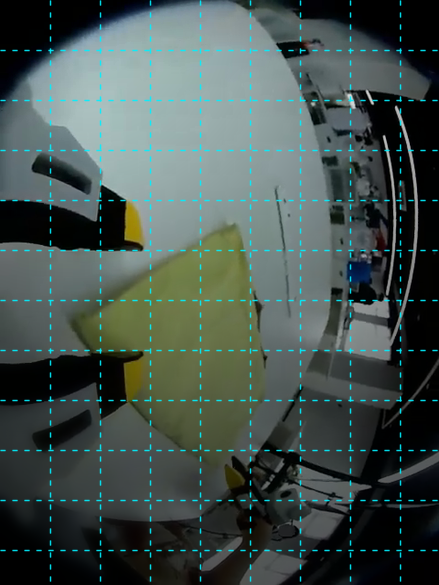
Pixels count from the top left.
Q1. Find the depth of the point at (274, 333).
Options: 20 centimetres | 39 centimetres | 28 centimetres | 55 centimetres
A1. 39 centimetres

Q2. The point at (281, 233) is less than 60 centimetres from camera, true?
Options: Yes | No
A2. Yes

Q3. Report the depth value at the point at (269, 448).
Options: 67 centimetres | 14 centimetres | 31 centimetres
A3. 67 centimetres

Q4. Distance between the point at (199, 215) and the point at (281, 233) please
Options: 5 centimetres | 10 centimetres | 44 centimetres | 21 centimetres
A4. 21 centimetres

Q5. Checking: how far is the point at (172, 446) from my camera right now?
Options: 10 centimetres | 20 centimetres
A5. 20 centimetres

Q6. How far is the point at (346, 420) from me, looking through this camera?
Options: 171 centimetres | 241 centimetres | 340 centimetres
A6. 340 centimetres

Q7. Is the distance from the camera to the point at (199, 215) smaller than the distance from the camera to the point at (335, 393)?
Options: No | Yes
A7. Yes

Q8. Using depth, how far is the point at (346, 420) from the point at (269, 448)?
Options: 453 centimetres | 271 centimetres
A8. 453 centimetres

